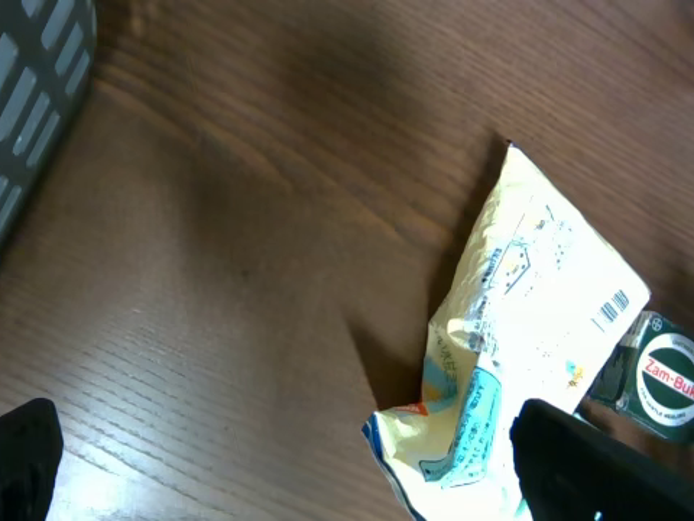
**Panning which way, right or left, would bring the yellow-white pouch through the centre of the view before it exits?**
Right.

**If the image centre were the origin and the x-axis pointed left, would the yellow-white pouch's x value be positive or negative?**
Negative.

